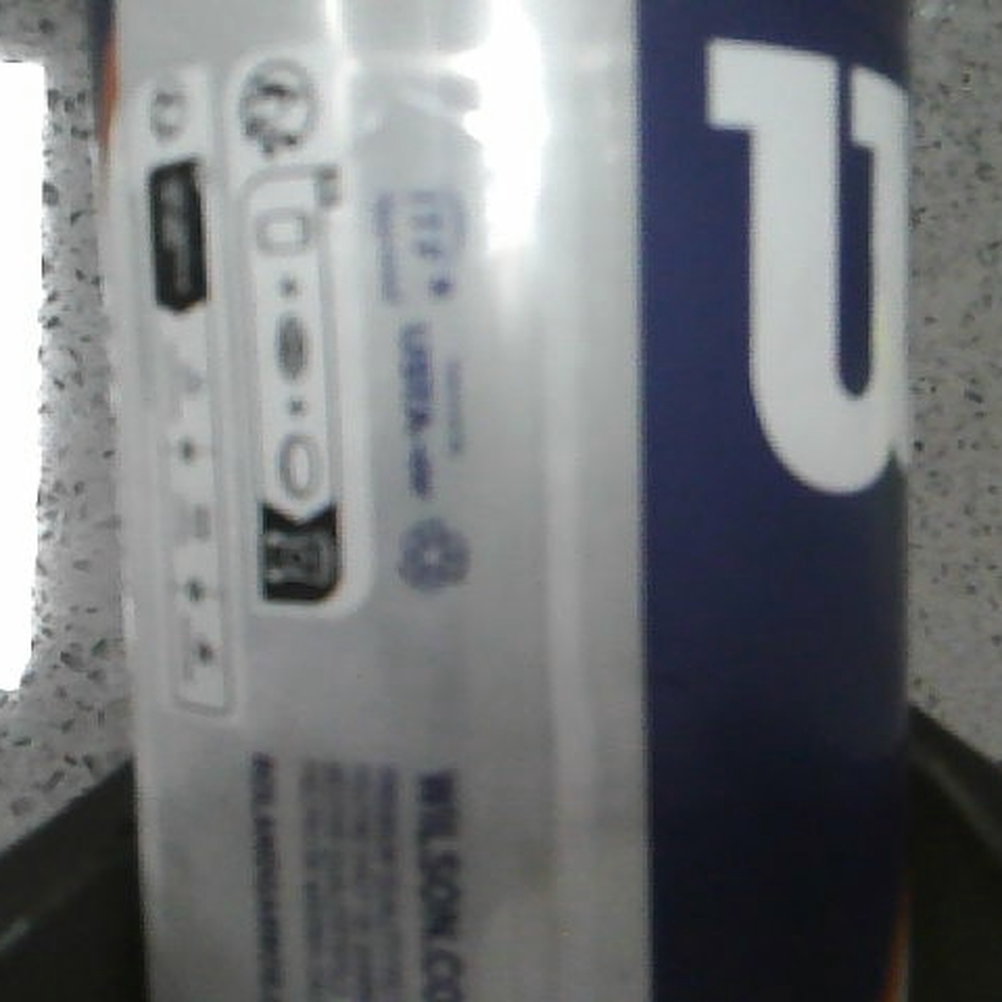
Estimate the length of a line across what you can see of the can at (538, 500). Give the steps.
True size ≈ 6.1 cm
Opposite edges: (122, 500), (904, 500)
Apparent size = 904 − 122 = 782 px
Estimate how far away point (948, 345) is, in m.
0.19
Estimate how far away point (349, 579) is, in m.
0.07
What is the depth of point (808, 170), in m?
0.07
